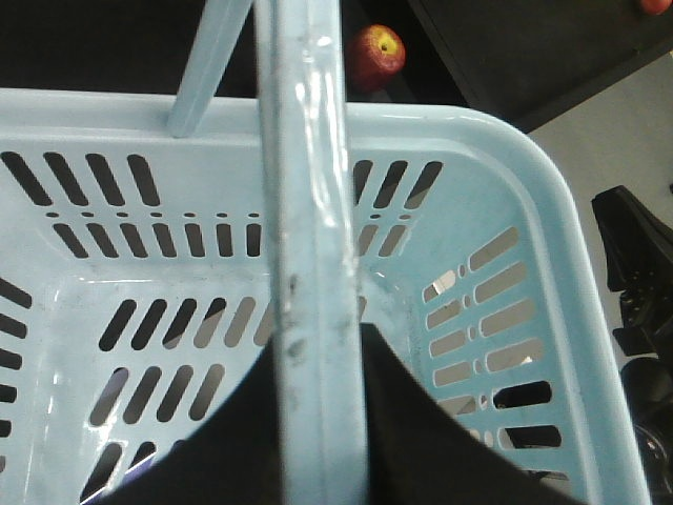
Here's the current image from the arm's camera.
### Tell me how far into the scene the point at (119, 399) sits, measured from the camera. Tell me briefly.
29.2cm or so.

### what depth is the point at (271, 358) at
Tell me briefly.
Roughly 8.9cm from the viewpoint.

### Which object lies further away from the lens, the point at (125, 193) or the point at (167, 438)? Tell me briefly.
The farther one is the point at (167, 438).

